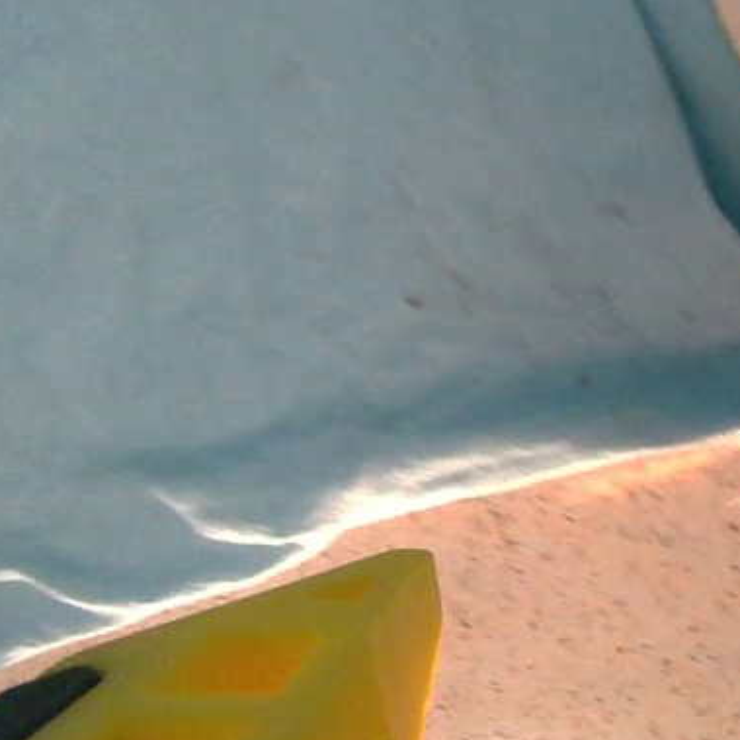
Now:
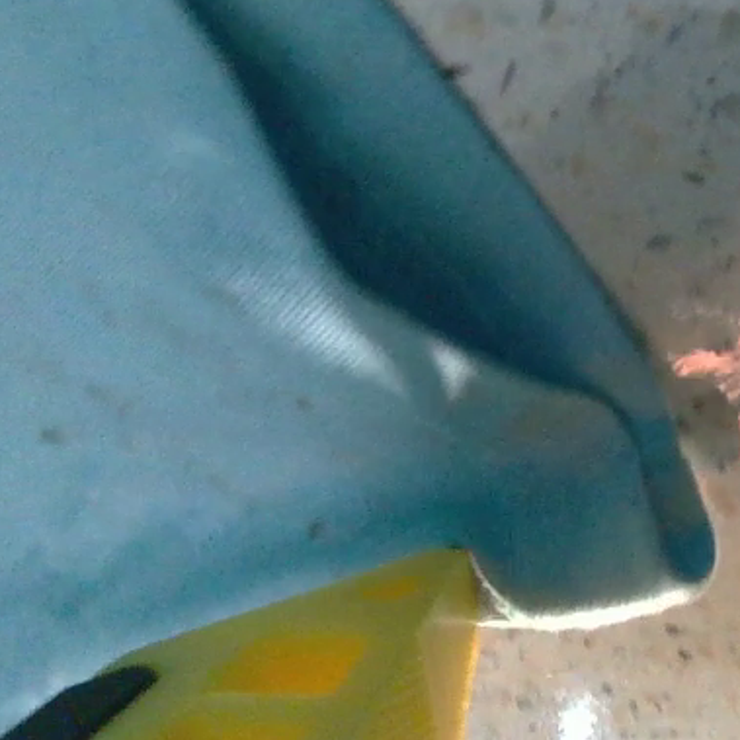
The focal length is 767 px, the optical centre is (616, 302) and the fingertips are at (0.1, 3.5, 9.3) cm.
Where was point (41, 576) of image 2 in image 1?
[358, 406]
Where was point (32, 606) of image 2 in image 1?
[349, 424]
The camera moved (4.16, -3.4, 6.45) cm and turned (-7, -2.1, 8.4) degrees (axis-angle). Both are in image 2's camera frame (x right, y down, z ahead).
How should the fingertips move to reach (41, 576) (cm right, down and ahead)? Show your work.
In image 1: (358, 406)
Lens distortion: small
Without the rotation = (358, 406) rotated by (7, 2.1, -8.4) degrees = (402, 345)
Parallax in x = 402 − 41 = 361 px
Pixels from centre = 402 − 616 = -214 px
Depth = (focal length × move right − pixels from centre × move ahead) / parallax = (767 × 4.16 − (-214) × 6.45) / 361 = (3190.72 − (-1380.3)) / 361 = 4571.02 / 361 = 12.7 cm
Right of the camera = (x − centre x) × depth / focal length = (41 − 616) × 12.7 / 767 = -9.5 cm
Down from the camera = (y − centre y) × depth / focal length = (576 − 302) × 12.7 / 767 = 4.5 cm
From the fingertips = (right, down, depth) − fingertips = (-9.5, 4.5, 12.7) − (0.1, 3.5, 9.3) = (-9.6, 1.0, 3.4) cm
Would the fingertips close on that exact spot? no
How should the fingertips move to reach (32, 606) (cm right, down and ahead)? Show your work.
In image 1: (349, 424)
Lens distortion: small
Without the rotation = (349, 424) rotated by (7, 2.1, -8.4) degrees = (397, 363)
Parallax in x = 397 − 32 = 365 px
Pixels from centre = 397 − 616 = -219 px
Depth = (focal length × move right − pixels from centre × move ahead) / parallax = (767 × 4.16 − (-219) × 6.45) / 365 = (3190.72 − (-1412.55)) / 365 = 4603.27 / 365 = 12.6 cm
Right of the camera ≈ -9.7 cm
Down from the camera ≈ 5.1 cm
From the fingertips = (right, down, depth) − fingertips = (-9.7, 5.1, 12.6) − (0.1, 3.5, 9.3) = (-9.8, 1.6, 3.3) cm
Would the fingertips close on that exact spot? no
